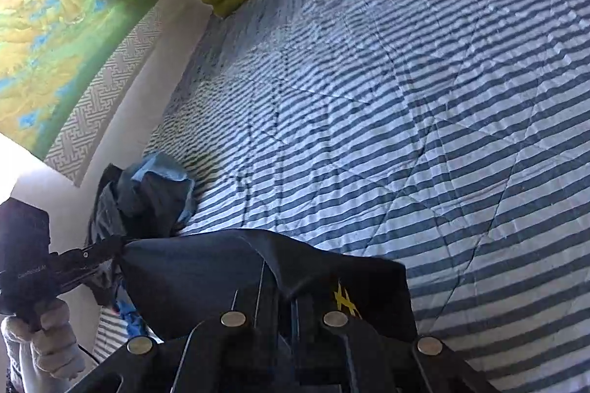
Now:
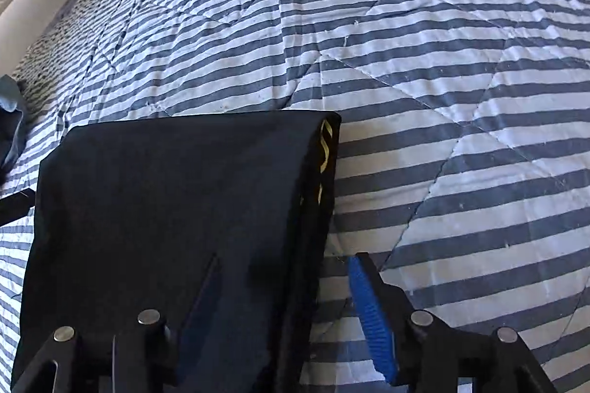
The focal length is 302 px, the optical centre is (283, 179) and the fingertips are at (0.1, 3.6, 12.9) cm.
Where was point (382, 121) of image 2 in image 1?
[476, 152]
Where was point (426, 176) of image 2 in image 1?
[504, 176]
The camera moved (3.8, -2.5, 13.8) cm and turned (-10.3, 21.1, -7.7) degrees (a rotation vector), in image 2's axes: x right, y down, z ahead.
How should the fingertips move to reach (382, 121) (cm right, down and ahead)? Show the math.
In image 1: (476, 152)
Lens distortion: too large to triangulate
Depth by eye ≈ 15.8 cm
Right of the camera ≈ 5.4 cm
Down from the camera ≈ -3.2 cm
Offset = (right, down, depth) − fingertips = (5.4, -3.2, 15.8) − (0.1, 3.6, 12.9) = (5.3, -6.8, 2.9) cm
Is that point where the fingertips would close? no
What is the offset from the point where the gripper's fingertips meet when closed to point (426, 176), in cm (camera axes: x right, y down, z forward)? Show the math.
In image 1: (504, 176)
Lens distortion: too large to triangulate
Depth by eye ≈ 13.7 cm
Right of the camera ≈ 7.1 cm
Down from the camera ≈ -0.1 cm
Offset = (right, down, depth) − fingertips = (7.1, -0.1, 13.7) − (0.1, 3.6, 12.9) = (7.0, -3.7, 0.8) cm
Is that point where the fingertips would close? no
